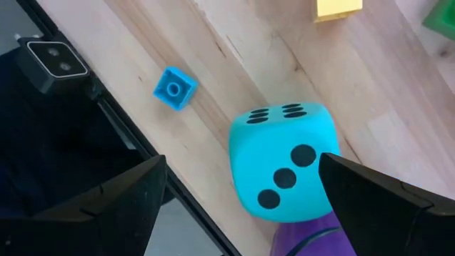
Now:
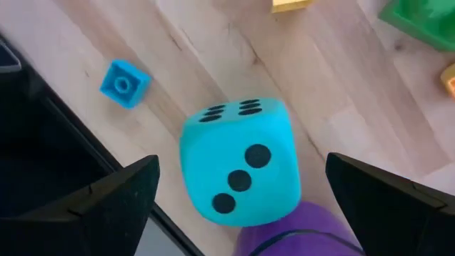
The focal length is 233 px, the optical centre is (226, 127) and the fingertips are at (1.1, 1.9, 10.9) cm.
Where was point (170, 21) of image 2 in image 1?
[217, 31]
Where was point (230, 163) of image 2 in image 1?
[276, 161]
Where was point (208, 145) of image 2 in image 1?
[257, 144]
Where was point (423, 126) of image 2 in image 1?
out of view
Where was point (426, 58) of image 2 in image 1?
out of view
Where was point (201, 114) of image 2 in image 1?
[248, 117]
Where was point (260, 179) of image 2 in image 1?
[304, 177]
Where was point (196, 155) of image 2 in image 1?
[245, 153]
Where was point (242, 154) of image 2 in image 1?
[288, 153]
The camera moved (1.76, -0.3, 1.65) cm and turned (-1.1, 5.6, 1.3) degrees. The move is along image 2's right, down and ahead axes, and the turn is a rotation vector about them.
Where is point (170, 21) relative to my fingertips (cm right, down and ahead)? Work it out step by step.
In image 1: (217, 31)
Lens distortion: small
Corrected for the turn = (217, 31) rotated by (1.1, -5.6, -1.3) degrees = (192, 25)
Parallax in x = 192 - 170 = 22 px
Pixels from centre = 192 - 226 = -34 px
Depth = (focal length * move right - pixels from centre * move ahead) / parallax = (233 * 1.76 - (-34) * 1.65) / 22 = (410.08 - (-56.1)) / 22 = 466.18 / 22 = 21.2 cm
Right of the camera = (x - centre x) * depth / focal length = (170 - 226) * 21.2 / 233 = -5.1 cm
Down from the camera = (y - centre y) * depth / focal length = (21 - 127) * 21.2 / 233 = -9.6 cm
From the fingertips = (right, down, depth) - fingertips = (-5.1, -9.6, 21.2) - (1.1, 1.9, 10.9) = (-6.2, -11.5, 10.3) cm
Is that point where the fingertips would close? no
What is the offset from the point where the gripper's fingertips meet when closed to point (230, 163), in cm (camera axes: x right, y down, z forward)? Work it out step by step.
In image 1: (276, 161)
Lens distortion: small
Corrected for the turn = (276, 161) rotated by (1.1, -5.6, -1.3) degrees = (253, 155)
Parallax in x = 253 - 230 = 23 px
Pixels from centre = 253 - 226 = 27 px
Depth = (focal length * move right - pixels from centre * move ahead) / parallax = (233 * 1.76 - 27 * 1.65) / 23 = (410.08 - 44.55) / 23 = 365.53 / 23 = 15.9 cm
Right of the camera = (x - centre x) * depth / focal length = (230 - 226) * 15.9 / 233 = 0.3 cm
Down from the camera = (y - centre y) * depth / focal length = (163 - 127) * 15.9 / 233 = 2.5 cm
From the fingertips = (right, down, depth) - fingertips = (0.3, 2.5, 15.9) - (1.1, 1.9, 10.9) = (-0.8, 0.6, 5.0) cm
Is that point where the fingertips would close? no
